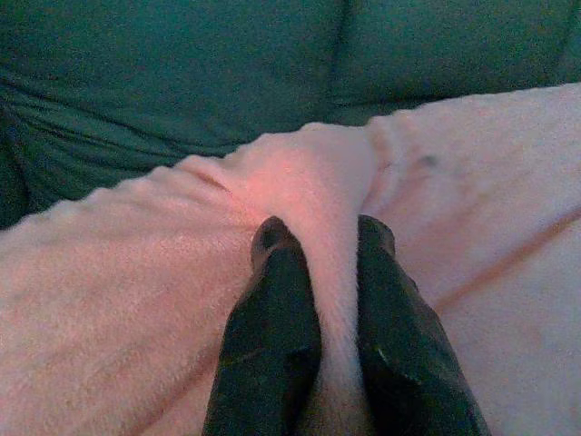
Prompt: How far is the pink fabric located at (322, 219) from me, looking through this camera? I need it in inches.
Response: 3.0 in

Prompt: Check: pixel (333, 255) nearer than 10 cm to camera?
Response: Yes

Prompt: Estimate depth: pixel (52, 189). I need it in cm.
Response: 47.4 cm

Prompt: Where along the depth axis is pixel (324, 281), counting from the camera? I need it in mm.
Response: 66 mm

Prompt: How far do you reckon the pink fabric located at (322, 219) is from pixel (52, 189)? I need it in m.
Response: 0.510 m

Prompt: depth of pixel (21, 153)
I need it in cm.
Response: 45.8 cm

